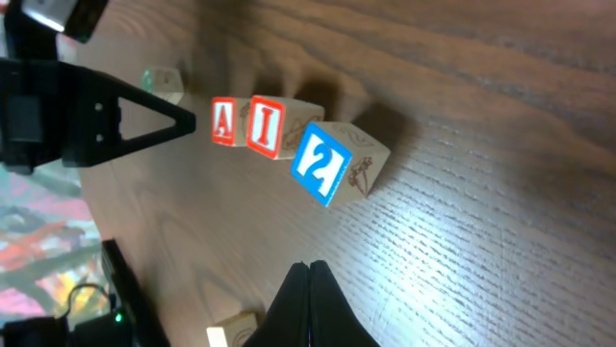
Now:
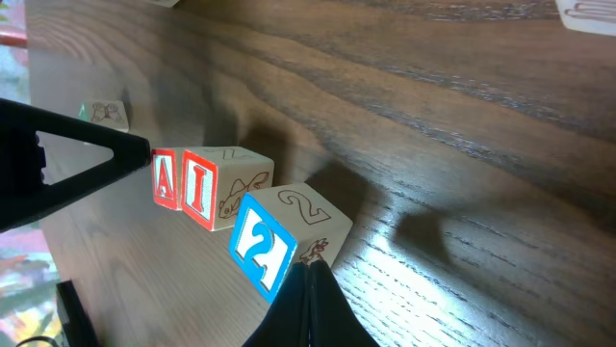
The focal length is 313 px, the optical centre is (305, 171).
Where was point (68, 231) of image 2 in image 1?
[113, 194]
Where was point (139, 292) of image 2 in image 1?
[186, 239]
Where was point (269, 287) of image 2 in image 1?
[324, 195]
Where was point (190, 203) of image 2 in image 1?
[255, 140]
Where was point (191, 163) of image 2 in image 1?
[258, 106]
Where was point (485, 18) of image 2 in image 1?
out of view
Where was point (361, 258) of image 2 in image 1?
[395, 179]
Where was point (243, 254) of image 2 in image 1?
[303, 173]
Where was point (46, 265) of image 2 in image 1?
[82, 232]
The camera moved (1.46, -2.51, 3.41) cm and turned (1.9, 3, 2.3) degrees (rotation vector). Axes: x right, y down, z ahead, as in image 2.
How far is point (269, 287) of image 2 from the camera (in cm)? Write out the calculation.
Same point in image 1: (324, 195)
Lens distortion: small
Without the rotation = (324, 195) rotated by (-1.9, -3, -2.3) degrees = (309, 205)
Shift in y = 205 − 287 = -82 px
Pixels from centre = 205 − 171 = 34 px
Depth = (focal length × move down − pixels from centre × move ahead) ÷ shift = (313 × (-2.51) − 34 × 3.41) ÷ (-82) = (-785.63 − 115.94) ÷ (-82) = -901.57 ÷ (-82) = 11.0 cm
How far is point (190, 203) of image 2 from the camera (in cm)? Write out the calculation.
Same point in image 1: (255, 140)
Lens distortion: small
Without the rotation = (255, 140) rotated by (-1.9, -3, -2.3) degrees = (237, 153)
Shift in y = 153 − 203 = -50 px
Pixels from centre = 153 − 171 = -18 px
Depth = (focal length × move down − pixels from centre × move ahead) ÷ shift = (313 × (-2.51) − (-18) × 3.41) ÷ (-50) = (-785.63 − (-61.38)) ÷ (-50) = -724.25 ÷ (-50) = 14.5 cm
